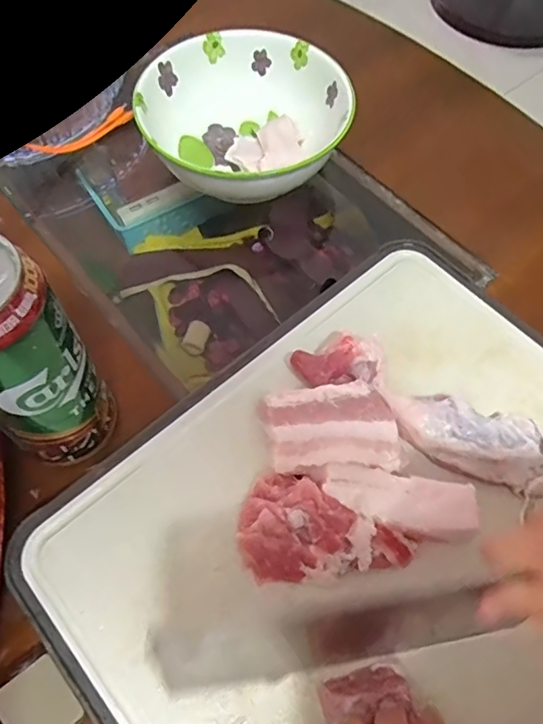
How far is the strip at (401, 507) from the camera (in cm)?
31.3
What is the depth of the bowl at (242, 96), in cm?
47.4
